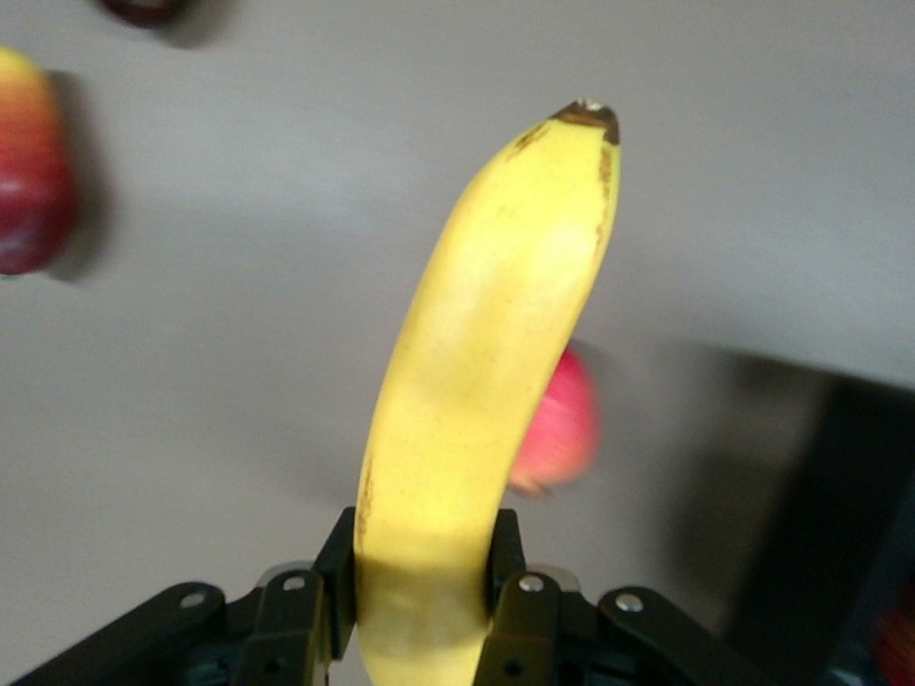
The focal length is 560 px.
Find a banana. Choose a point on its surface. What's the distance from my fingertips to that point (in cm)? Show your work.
Where the fingertips would meet: pixel (427, 558), depth ≈ 16.4 cm
Banana: pixel (503, 292), depth ≈ 10.4 cm
Ahead = object depth - fingertip depth = 10.4 - 16.4 = -6.0 cm
Right of the fingertips ≈ 1.8 cm
Down from the fingertips ≈ -7.3 cm
Total distance = √(ahead² + right² + down²) = √((-6.0)² + 1.8² + (-7.3)²) = 9.6 cm
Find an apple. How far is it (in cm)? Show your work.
Location: (39, 213)
Opposite edges: (39, 67), (39, 269)
Apparent size = 269 - 67 = 202 px
Physical size ≈ 11.0 cm
Distance from the camera = focal length × physical size / apparent size = 560 × 11.0 / 202 = 30.5 cm
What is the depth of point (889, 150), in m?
0.281
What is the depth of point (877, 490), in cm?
24.8
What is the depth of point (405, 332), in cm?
11.7
